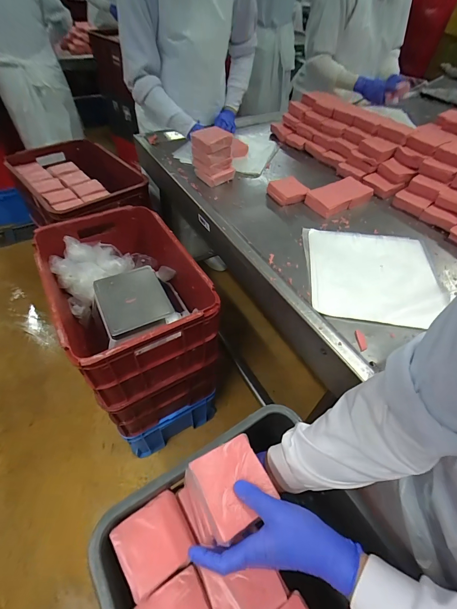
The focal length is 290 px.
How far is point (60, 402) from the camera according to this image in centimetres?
125.1

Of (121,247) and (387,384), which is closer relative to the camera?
(387,384)

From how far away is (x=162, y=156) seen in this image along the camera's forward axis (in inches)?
39.99

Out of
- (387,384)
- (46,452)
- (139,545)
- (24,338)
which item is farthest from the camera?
(24,338)

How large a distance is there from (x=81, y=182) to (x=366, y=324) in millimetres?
1073

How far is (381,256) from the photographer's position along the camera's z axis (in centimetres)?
71.8

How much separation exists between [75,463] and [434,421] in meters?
1.29

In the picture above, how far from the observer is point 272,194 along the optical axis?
2.757ft

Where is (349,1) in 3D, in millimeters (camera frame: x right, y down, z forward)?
(430, -1076, 1033)

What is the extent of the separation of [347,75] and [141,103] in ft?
2.70

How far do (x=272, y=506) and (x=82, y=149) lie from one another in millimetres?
1487

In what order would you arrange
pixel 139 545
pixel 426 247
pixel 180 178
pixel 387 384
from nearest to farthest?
pixel 387 384 → pixel 139 545 → pixel 426 247 → pixel 180 178

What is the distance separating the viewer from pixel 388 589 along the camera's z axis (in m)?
0.29

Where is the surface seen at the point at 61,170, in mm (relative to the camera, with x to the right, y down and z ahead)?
(-639, -513, 1117)

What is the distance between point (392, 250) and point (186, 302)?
1.972ft

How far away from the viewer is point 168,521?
424mm

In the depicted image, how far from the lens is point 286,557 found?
313 mm

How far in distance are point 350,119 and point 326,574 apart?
1.16 meters

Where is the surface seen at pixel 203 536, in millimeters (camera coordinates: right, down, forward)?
(-37, 334, 418)

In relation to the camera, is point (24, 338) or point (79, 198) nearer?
point (79, 198)

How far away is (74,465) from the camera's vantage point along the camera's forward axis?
114.1 cm

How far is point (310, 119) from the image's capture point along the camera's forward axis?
1050mm

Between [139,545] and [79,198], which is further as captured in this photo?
[79,198]
